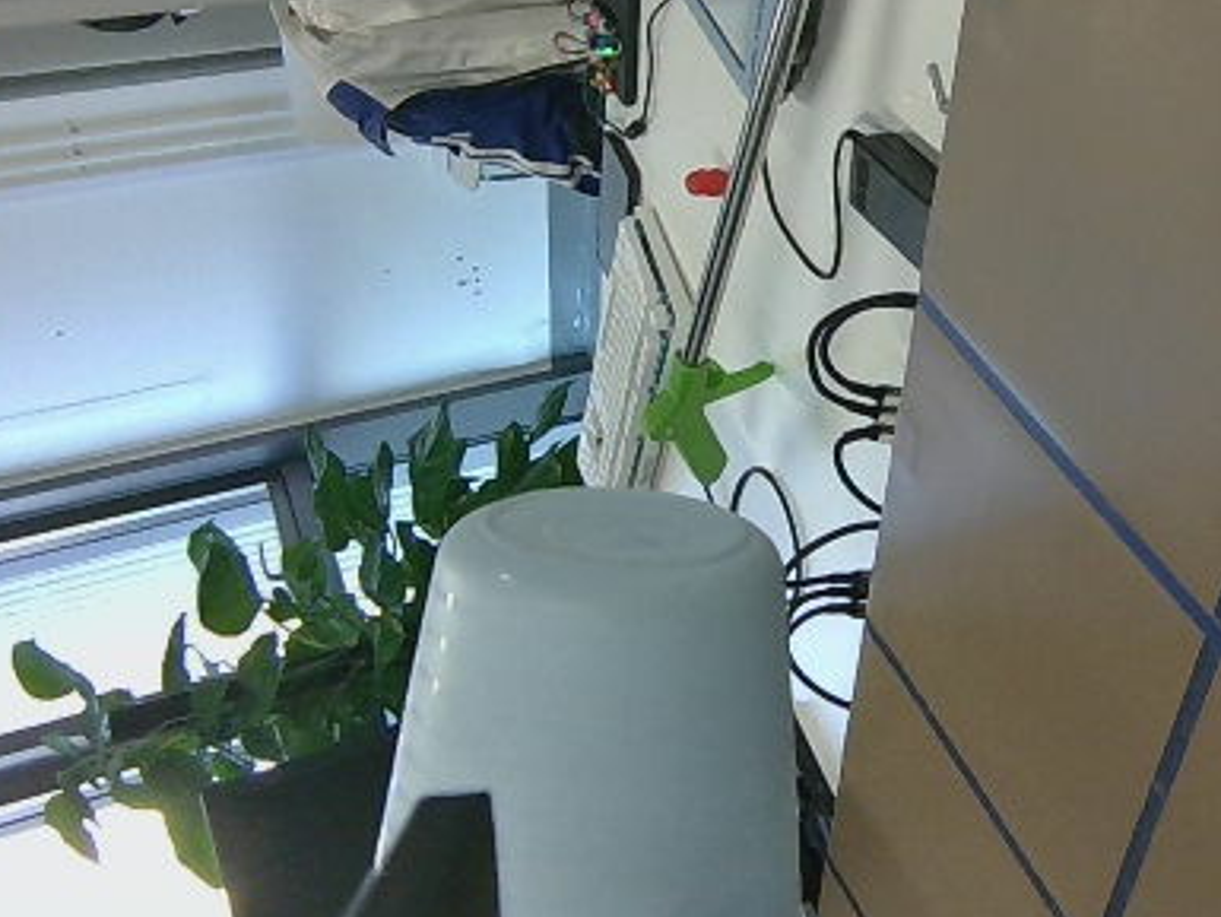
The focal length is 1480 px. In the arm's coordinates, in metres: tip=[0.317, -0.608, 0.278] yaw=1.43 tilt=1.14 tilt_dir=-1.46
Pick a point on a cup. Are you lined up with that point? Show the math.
Cup: pixel (604, 769)
Spot straight below the gripper: right of the picture
Error right in the picture ≈ -0.063 m
Error up in the picture ≈ -0.028 m
Picture right, in the arm's axes = (cos(yaw), sin(yaw)) = (cos(1.43), sin(1.43)) = (0.140, 0.990)
Picture up, in the arm's axes = (-sin(yaw), cos(yaw)) = (-0.990, 0.140)
Move = error right × picture right + error up × picture up = -0.063 × (0.140, 0.990) + (-0.028) × (-0.990, 0.140) = (0.019, -0.066) m
Target = tip + move = (0.317, -0.608) + (0.019, -0.066) = (0.336, -0.674) m
Length of the move = √(0.019² + (-0.066)²) = 0.069 m
Lined up (within 0.02 m)? 0.069 ≥ 0.02, so no
